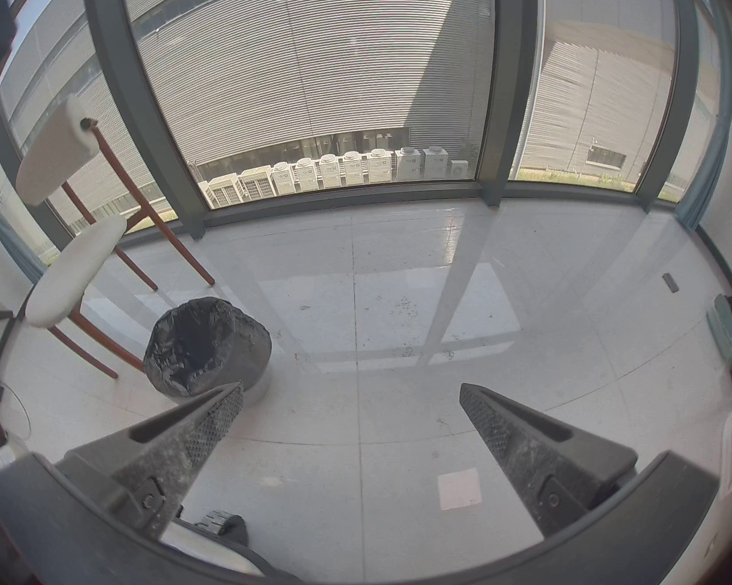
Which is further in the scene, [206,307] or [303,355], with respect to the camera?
[303,355]

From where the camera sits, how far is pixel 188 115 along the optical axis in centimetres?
60.1

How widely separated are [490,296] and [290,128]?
930 millimetres

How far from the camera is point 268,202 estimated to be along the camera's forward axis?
3.233 ft

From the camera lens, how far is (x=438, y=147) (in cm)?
81.6

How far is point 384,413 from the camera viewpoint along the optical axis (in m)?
0.514

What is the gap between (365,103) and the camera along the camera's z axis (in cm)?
66.9

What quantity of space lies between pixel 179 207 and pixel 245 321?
0.820 metres

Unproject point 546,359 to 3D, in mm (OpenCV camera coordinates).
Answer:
(489, 185, 521)

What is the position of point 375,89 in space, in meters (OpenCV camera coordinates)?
(0.042, -0.703, 0.627)

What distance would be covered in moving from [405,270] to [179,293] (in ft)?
2.909

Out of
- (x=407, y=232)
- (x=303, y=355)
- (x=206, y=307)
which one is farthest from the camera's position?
(x=407, y=232)

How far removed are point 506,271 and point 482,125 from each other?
0.586 meters

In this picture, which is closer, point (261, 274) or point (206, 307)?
point (206, 307)

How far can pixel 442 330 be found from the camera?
62.0 centimetres

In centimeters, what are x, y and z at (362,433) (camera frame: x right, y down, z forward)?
(-0.4, 32.9, 49.1)

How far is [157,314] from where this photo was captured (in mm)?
703

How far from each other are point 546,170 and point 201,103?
1541mm

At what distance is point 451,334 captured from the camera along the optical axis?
60.9cm

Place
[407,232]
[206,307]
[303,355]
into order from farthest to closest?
[407,232]
[303,355]
[206,307]

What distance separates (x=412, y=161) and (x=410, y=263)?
0.478 metres

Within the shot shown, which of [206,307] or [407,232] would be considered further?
[407,232]

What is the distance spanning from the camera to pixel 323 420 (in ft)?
1.689
